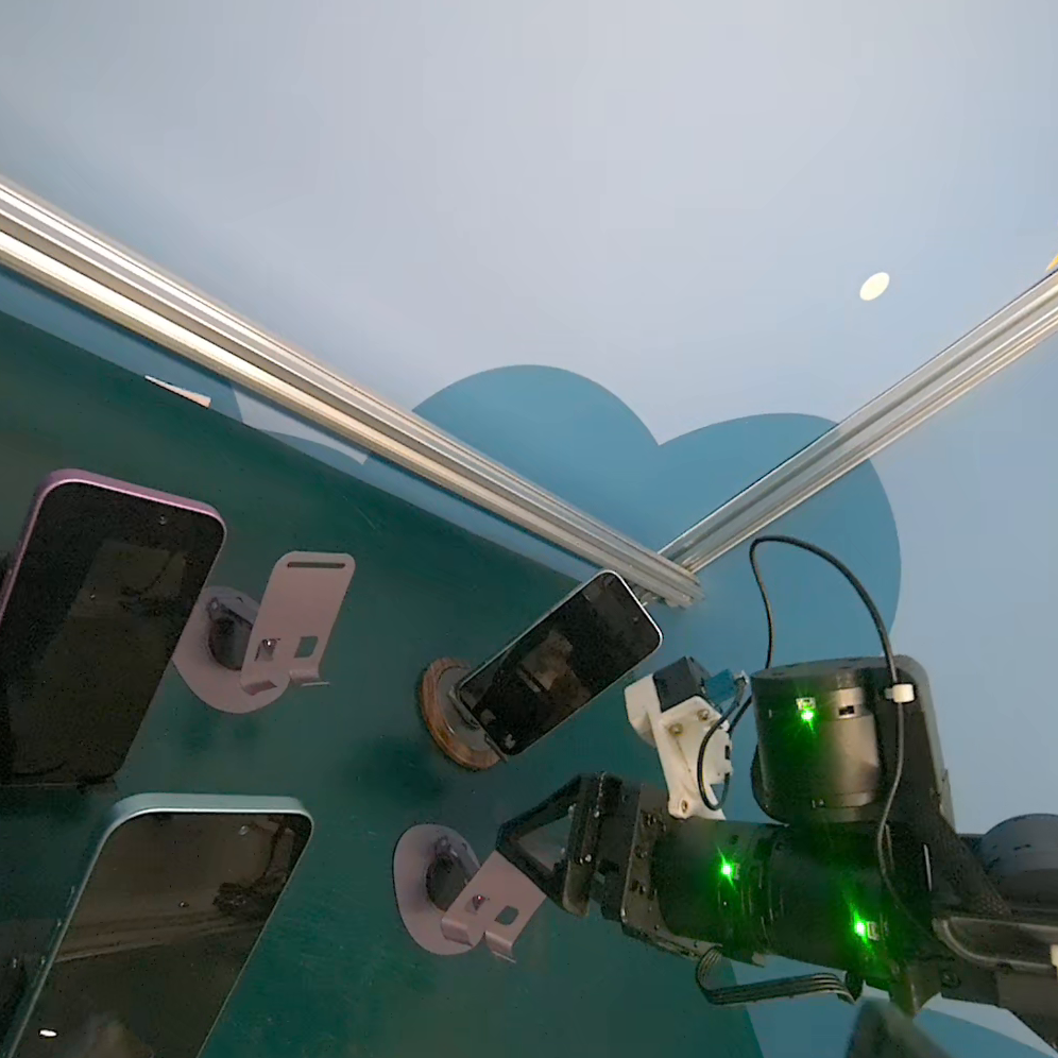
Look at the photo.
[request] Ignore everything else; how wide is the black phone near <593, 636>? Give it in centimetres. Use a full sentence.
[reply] In reality, the black phone near <593, 636> is 6.6 cm wide.
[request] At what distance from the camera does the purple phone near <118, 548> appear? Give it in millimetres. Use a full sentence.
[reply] The estimated depth of the purple phone near <118, 548> from the camera is 273 mm.
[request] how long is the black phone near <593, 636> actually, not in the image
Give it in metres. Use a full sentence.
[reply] Measured end to end, the black phone near <593, 636> is approximately 0.142 m.
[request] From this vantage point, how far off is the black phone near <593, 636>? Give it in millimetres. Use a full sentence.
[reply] The camera is separated from the black phone near <593, 636> by 499 mm.
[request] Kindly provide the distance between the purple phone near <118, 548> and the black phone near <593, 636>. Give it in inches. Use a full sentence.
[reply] In the real scene, the purple phone near <118, 548> and the black phone near <593, 636> are separated by 12.4 in, point to point.
